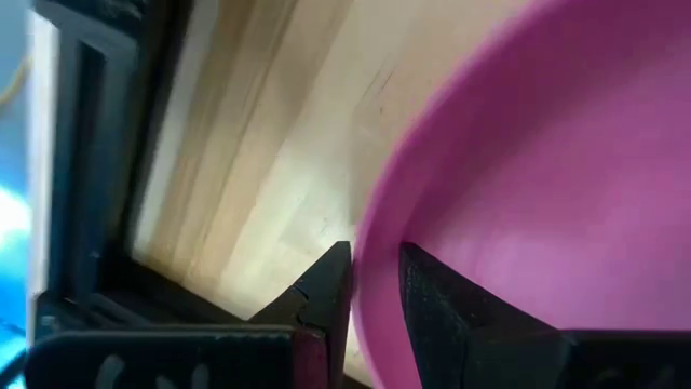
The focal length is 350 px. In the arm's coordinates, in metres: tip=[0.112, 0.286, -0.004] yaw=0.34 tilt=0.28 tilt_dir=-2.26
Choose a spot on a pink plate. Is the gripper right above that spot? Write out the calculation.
Pink plate: at (533, 187)
Spot straight below the gripper: (381, 253)
Offset right in the picture ≈ 0.042 m
Offset up in the picture ≈ 0.023 m
Picture right, in the arm's axes = (cos(yaw), sin(yaw)) = (cos(0.34), sin(0.34)) = (0.943, 0.333)
Picture up, in the arm's axes = (-sin(yaw), cos(yaw)) = (-0.333, 0.943)
Move = offset right × picture right + offset up × picture up = 0.042 × (0.943, 0.333) + 0.023 × (-0.333, 0.943) = (0.032, 0.036) m
Target = tip + move = (0.112, 0.286) + (0.032, 0.036) = (0.144, 0.322) m
Length of the move = √(0.032² + 0.036²) = 0.048 m
Lined up (within 0.02 m)? 0.048 ≥ 0.02, so no
